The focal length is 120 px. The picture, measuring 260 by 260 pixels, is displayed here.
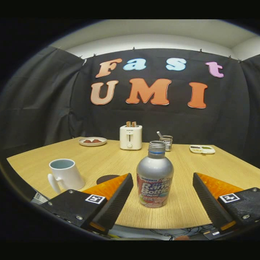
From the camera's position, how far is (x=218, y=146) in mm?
714

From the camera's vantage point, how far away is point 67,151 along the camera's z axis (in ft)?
1.99

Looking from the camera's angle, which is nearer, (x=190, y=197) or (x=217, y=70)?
(x=190, y=197)

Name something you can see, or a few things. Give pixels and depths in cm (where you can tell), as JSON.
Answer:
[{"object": "dark round coaster", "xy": [105, 178], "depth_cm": 34.5}, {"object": "pale wood-grain counter", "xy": [214, 170], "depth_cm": 33.7}, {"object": "printed label", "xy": [154, 191], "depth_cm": 18.0}, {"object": "white ceramic cup", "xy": [66, 175]}]

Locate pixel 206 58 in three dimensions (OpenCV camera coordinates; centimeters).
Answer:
(63.1, -78.4, 68.0)

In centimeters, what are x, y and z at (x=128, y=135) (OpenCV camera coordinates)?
(-1.2, 3.6, 66.9)

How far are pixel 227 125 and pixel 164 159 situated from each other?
0.85 m

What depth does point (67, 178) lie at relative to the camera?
0.728 ft

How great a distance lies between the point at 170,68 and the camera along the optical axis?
81.3 cm

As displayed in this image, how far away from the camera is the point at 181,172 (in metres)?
0.37

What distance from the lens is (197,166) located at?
0.39 m

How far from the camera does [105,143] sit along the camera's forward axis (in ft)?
2.67

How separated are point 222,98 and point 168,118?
49.1 cm

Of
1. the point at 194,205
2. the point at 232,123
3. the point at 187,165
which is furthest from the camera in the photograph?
the point at 232,123

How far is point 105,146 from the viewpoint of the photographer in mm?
778

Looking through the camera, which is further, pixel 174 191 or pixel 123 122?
pixel 123 122

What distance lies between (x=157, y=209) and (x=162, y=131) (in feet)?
2.43

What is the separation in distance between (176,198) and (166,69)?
3.307ft
